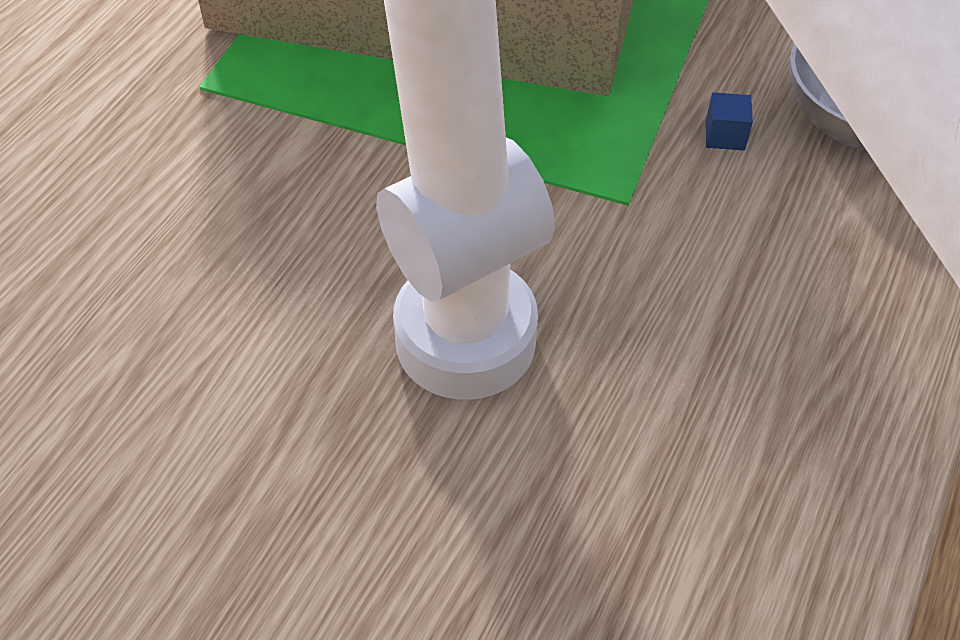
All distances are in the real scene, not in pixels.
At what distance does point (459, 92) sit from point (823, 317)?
11.84 inches

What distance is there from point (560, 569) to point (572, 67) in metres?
0.358

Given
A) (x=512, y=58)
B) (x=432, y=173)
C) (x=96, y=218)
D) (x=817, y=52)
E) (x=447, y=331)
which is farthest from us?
(x=512, y=58)

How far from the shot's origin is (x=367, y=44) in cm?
80.1

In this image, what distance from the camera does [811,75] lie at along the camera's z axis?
2.568 feet

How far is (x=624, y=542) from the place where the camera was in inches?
23.21

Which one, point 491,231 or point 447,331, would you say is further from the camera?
point 447,331

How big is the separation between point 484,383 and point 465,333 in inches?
1.25

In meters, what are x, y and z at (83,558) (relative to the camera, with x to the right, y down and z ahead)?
(-0.205, 0.123, 0.582)

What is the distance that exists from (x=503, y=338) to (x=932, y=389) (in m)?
0.249

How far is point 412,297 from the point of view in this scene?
0.640 m

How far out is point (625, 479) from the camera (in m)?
0.611

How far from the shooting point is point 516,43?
768mm

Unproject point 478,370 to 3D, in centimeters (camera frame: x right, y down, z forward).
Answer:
(-0.1, 2.8, 61.5)

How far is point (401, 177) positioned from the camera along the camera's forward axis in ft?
2.438

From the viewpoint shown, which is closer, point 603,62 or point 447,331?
point 447,331

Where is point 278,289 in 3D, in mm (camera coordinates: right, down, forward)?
(-123, -19, 687)

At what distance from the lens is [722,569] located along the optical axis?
1.906ft

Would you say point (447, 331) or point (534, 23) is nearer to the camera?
point (447, 331)

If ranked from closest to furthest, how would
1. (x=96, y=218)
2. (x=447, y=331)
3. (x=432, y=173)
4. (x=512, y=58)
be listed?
(x=432, y=173) < (x=447, y=331) < (x=96, y=218) < (x=512, y=58)

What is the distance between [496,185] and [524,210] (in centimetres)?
2.3

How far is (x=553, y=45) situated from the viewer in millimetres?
762

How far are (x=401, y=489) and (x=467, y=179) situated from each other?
18.0 centimetres
